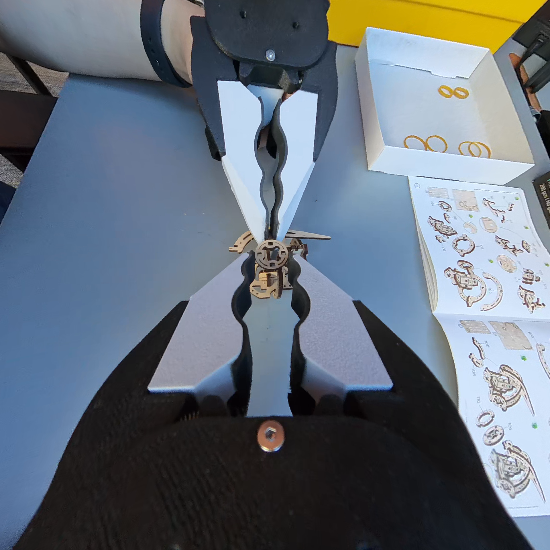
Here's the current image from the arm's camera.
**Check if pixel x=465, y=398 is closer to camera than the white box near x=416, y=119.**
yes

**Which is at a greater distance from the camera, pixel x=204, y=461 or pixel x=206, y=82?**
pixel x=206, y=82

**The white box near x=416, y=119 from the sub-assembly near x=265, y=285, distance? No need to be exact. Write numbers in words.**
thirty centimetres

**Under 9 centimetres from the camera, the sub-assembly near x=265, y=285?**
no

